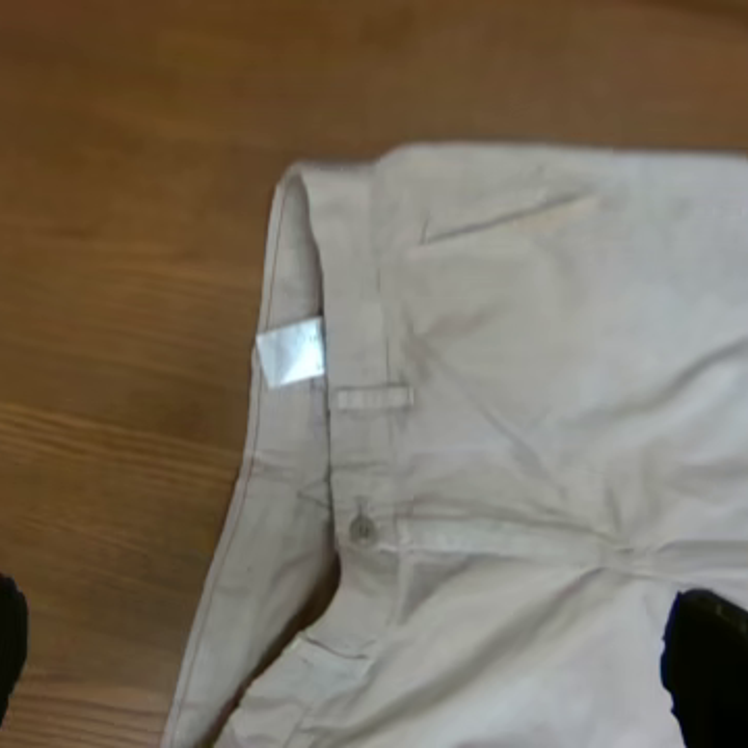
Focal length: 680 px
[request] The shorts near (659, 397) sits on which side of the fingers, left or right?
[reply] I'm going with right.
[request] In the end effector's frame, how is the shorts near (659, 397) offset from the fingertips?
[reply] It's 0.211m to the right, 0.143m down and 0.335m forward in the gripper's frame.
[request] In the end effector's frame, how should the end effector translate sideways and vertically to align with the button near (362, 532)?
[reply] To line the gripper up with the button near (362, 532) in its own frame, it should move 0.009m to the right and 0.216m down.
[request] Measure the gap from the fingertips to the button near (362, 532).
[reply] Around 0.355m, I'd say.
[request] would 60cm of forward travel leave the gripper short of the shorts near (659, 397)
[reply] No
